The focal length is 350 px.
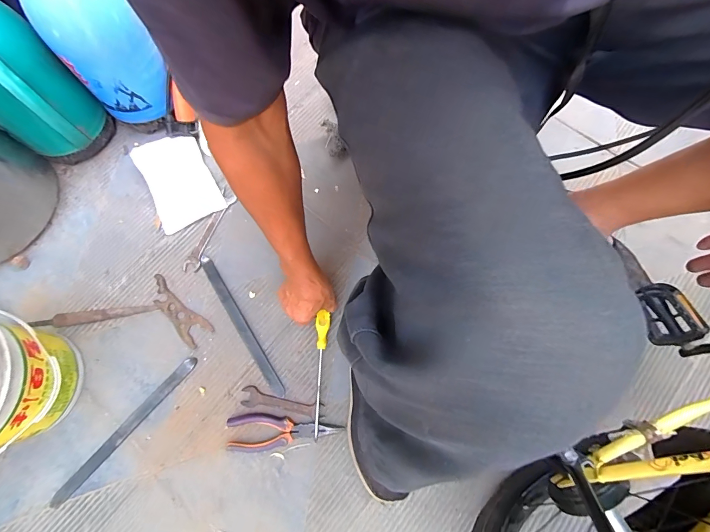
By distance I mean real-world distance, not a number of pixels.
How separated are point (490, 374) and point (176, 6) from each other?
25.2 centimetres

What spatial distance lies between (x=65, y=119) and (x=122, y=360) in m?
0.43

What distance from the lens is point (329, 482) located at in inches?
21.61

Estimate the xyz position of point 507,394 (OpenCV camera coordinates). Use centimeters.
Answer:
(5.5, 4.7, 12.6)

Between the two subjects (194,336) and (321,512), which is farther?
(194,336)

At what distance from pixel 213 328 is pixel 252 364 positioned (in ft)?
0.32

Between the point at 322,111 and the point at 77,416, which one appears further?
the point at 322,111

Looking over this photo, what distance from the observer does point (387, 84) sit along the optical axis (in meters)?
0.22

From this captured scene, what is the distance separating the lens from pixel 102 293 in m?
0.64

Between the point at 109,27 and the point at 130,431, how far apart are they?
63.1 cm

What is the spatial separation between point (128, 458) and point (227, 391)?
0.573ft

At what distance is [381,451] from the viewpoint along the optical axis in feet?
1.11

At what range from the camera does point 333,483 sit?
1.798ft

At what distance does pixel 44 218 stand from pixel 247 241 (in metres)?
0.39

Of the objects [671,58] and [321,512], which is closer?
[671,58]

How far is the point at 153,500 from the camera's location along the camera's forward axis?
1.754 ft

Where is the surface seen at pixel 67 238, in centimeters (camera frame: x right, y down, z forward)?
(-55.7, -5.4, 67.5)

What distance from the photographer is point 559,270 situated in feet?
0.44

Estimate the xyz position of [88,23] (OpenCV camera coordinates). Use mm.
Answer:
(-398, -362, 520)

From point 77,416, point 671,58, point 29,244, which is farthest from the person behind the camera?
point 29,244

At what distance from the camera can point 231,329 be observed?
624 mm

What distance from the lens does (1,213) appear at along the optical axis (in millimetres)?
650

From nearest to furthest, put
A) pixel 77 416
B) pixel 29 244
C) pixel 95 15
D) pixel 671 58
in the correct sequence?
pixel 671 58, pixel 95 15, pixel 77 416, pixel 29 244
